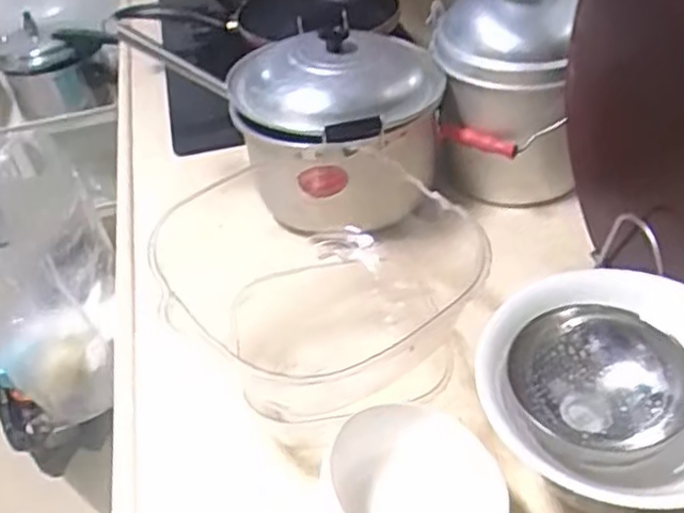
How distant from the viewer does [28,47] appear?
76.45 inches

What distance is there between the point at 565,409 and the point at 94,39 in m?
1.801

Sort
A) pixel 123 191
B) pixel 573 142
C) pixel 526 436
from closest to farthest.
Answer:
pixel 526 436
pixel 573 142
pixel 123 191

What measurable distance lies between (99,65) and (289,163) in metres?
1.431

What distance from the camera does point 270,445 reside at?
60.9 centimetres

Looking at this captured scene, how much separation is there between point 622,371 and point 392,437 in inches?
6.91

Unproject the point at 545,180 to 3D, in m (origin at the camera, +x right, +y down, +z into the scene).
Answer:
(0.244, -0.091, 0.865)

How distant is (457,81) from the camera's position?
0.831m

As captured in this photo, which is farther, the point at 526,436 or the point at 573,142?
the point at 573,142

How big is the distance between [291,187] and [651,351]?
0.422 meters

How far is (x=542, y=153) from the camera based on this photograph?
2.710 ft

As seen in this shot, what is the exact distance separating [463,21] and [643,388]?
50.1cm

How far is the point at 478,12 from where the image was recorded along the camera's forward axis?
32.91 inches

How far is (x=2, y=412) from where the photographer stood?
0.881 metres

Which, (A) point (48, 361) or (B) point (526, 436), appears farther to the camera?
(A) point (48, 361)

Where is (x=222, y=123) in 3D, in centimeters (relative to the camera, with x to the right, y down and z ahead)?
(-21.0, -23.5, 127.6)

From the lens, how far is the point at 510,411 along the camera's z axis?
0.513 meters

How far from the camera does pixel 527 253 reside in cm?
87.1

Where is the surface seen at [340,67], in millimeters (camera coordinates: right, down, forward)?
(-1, -212, 815)

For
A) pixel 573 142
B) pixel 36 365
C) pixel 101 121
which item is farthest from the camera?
pixel 101 121

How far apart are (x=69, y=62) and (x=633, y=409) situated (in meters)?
1.863

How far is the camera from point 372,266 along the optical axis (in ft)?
2.240

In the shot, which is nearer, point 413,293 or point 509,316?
point 509,316
